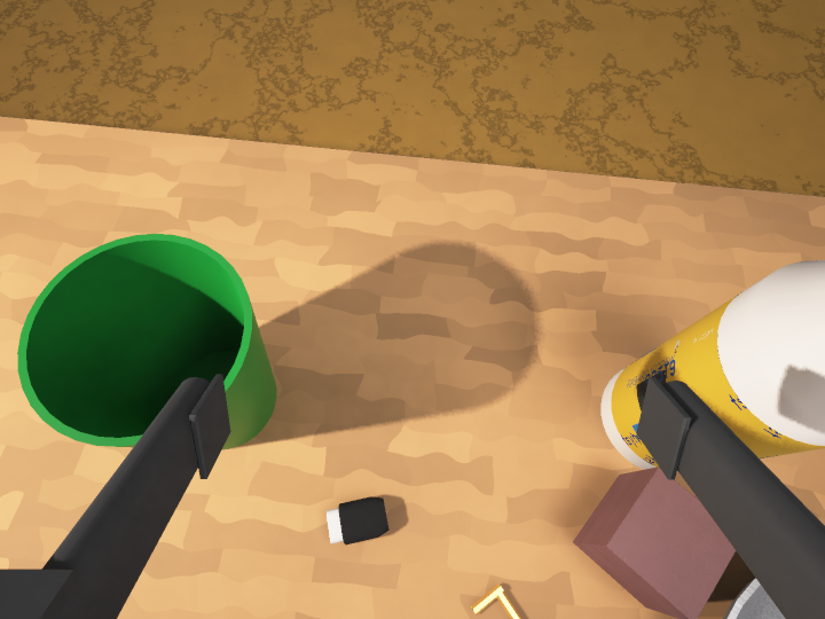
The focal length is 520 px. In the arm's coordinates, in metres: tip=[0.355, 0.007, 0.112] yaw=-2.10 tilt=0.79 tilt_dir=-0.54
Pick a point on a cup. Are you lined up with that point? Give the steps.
Cup: pixel (142, 341)
Going straight down, the gripper lands at: (410, 466)
Offset right in the picture ≈ -0.132 m
Offset up in the picture ≈ 0.054 m
Picture right, in the arm's axes = (cos(yaw), sin(yaw)) = (cos(-2.10), sin(-2.10)) = (-0.505, -0.863)
Picture up, in the arm's axes = (-sin(yaw), cos(yaw)) = (0.863, -0.505)
Move = offset right * picture right + offset up * picture up = -0.132 * (-0.505, -0.863) + 0.054 * (0.863, -0.505) = (0.113, 0.087) m
Goal = tip + move = (0.355, 0.007) + (0.113, 0.087) = (0.468, 0.094) m
Distance to move = sqrt(0.113^2 + 0.087^2) = 0.143 m
Lined up (within 0.02 m)? 0.143 >= 0.02, so no
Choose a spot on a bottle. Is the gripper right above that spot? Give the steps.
Bottle: pixel (740, 368)
Going straight down, the gripper lands at: (410, 466)
Offset right in the picture ≈ 0.111 m
Offset up in the picture ≈ 0.022 m
Picture right, in the arm's axes = (cos(yaw), sin(yaw)) = (cos(-2.10), sin(-2.10)) = (-0.505, -0.863)
Picture up, in the arm's axes = (-sin(yaw), cos(yaw)) = (0.863, -0.505)
Move = offset right * picture right + offset up * picture up = 0.111 * (-0.505, -0.863) + 0.022 * (0.863, -0.505) = (-0.037, -0.107) m
Goal = tip + move = (0.355, 0.007) + (-0.037, -0.107) = (0.318, -0.100) m
Distance to move = sqrt((-0.037)^2 + (-0.107)^2) = 0.113 m
Lined up (within 0.02 m)? 0.113 >= 0.02, so no
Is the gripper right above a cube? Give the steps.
Cube: pixel (657, 543)
Going straight down, the gripper lands at: (410, 466)
Offset right in the picture ≈ 0.110 m
Offset up in the picture ≈ -0.037 m
Picture right, in the arm's axes = (cos(yaw), sin(yaw)) = (cos(-2.10), sin(-2.10)) = (-0.505, -0.863)
Picture up, in the arm's axes = (-sin(yaw), cos(yaw)) = (0.863, -0.505)
Move = offset right * picture right + offset up * picture up = 0.110 * (-0.505, -0.863) + (-0.037) * (0.863, -0.505) = (-0.087, -0.076) m
Goal = tip + move = (0.355, 0.007) + (-0.087, -0.076) = (0.268, -0.069) m
Distance to move = sqrt((-0.087)^2 + (-0.076)^2) = 0.116 m
Lined up (within 0.02 m)? 0.116 >= 0.02, so no
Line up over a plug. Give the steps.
Plug: pixel (358, 520)
Going straight down, the gripper lands at: (410, 466)
Offset right in the picture ≈ -0.027 m
Offset up in the picture ≈ -0.027 m
Picture right, in the arm's axes = (cos(yaw), sin(yaw)) = (cos(-2.10), sin(-2.10)) = (-0.505, -0.863)
Picture up, in the arm's axes = (-sin(yaw), cos(yaw)) = (0.863, -0.505)
Move = offset right * picture right + offset up * picture up = -0.027 * (-0.505, -0.863) + (-0.027) * (0.863, -0.505) = (-0.010, 0.037) m
Goal = tip + move = (0.355, 0.007) + (-0.010, 0.037) = (0.345, 0.044) m
Distance to move = sqrt((-0.010)^2 + 0.037^2) = 0.038 m
Lined up already (within 0.02 m)? 0.038 >= 0.02, so no
